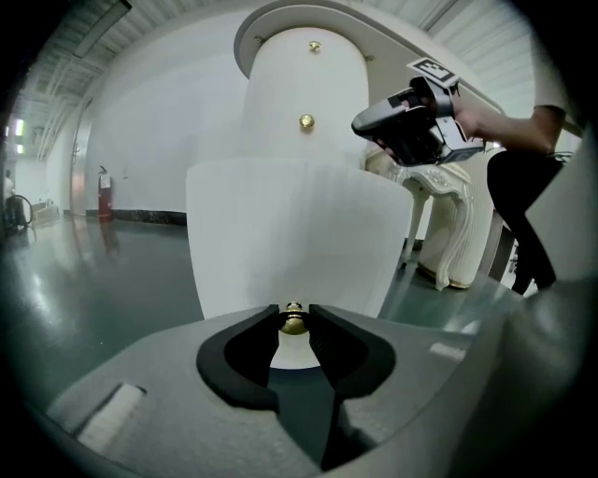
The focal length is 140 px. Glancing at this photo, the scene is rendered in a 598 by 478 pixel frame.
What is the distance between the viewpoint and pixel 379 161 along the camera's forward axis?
0.320 metres

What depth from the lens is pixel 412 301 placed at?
1.114 ft

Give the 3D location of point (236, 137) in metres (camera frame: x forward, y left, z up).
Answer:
(0.682, 0.350, 0.574)

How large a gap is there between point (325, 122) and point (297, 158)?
0.324 feet

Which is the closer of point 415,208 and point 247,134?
point 247,134

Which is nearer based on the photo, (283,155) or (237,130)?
(283,155)

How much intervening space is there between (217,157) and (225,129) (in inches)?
7.10

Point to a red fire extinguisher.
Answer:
(103,190)

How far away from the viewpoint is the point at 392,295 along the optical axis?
37.1 cm

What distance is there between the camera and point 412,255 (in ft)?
2.389

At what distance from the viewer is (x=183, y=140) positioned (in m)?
0.673

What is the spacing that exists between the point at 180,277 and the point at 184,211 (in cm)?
66.7

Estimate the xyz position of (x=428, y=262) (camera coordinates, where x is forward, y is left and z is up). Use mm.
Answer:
(475, -563, -113)

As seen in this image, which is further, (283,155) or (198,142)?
(198,142)

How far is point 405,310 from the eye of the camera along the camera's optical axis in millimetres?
304

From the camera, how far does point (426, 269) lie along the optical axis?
490 millimetres

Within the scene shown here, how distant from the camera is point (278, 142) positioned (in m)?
0.243

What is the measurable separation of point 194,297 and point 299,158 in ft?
1.294
